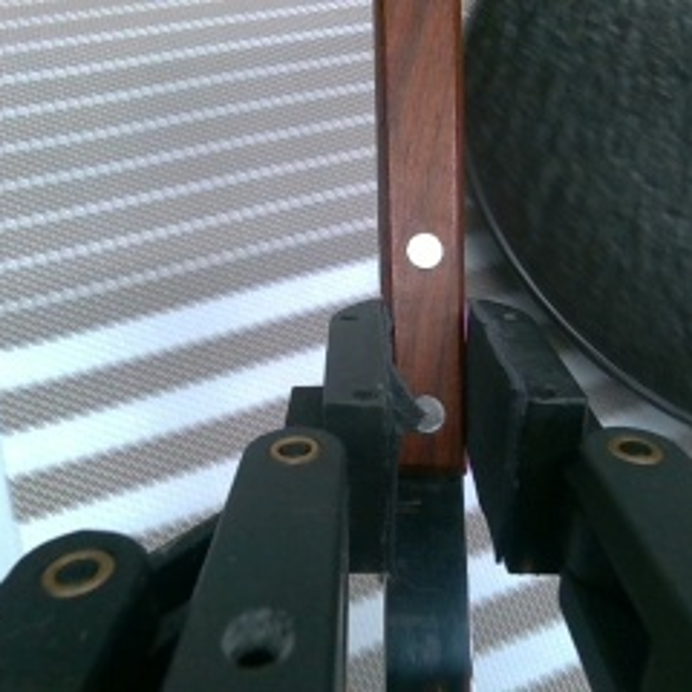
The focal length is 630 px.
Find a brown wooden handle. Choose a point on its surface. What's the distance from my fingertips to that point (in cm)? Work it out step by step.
Where the fingertips would meet: pixel (419, 357), depth ≈ 11.2 cm
Brown wooden handle: pixel (419, 145), depth ≈ 9.6 cm
Forward = object depth - fingertip depth = 9.6 - 11.2 = -1.6 cm
Right of the fingertips ≈ -0.1 cm
Down from the fingertips ≈ -3.3 cm
Total distance = √(forward² + right² + down²) = √((-1.6)² + (-0.1)² + (-3.3)²) = 3.7 cm
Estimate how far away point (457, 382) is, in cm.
9.4
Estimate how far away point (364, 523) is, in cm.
7.4
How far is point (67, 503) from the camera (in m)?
0.157
